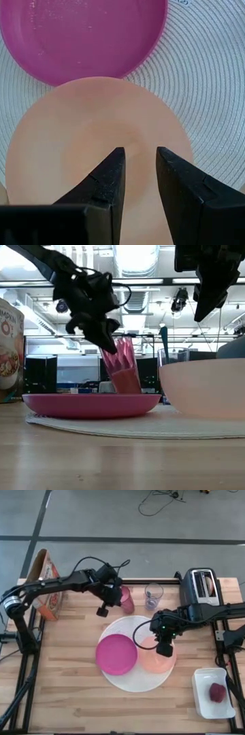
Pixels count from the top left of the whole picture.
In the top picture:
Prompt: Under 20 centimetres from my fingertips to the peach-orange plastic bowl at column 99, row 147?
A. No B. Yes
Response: B

